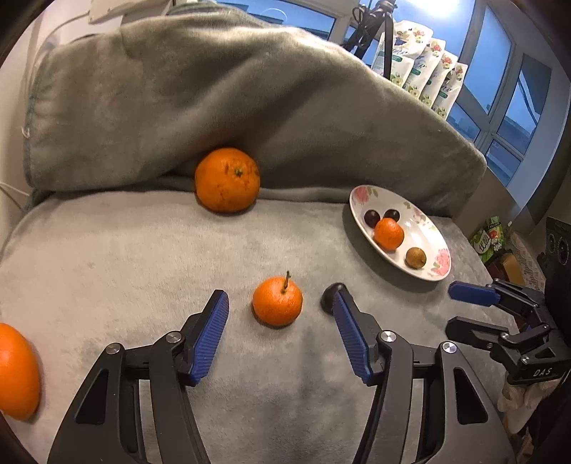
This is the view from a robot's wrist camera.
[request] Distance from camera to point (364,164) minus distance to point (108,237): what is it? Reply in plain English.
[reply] Seen from the camera, point (364,164) lies further off than point (108,237) by about 11.9 cm.
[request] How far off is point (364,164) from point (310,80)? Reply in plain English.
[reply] The distance from point (310,80) to point (364,164) is 14.3 cm.
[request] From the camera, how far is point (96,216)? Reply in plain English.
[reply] Point (96,216) has a depth from the camera of 17.1 cm.
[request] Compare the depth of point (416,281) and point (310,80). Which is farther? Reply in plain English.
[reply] Measured from the camera, the farther of point (416,281) and point (310,80) is point (416,281).
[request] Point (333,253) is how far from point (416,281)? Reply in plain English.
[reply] The real-world distance between point (416,281) and point (333,253) is approximately 12.3 cm.
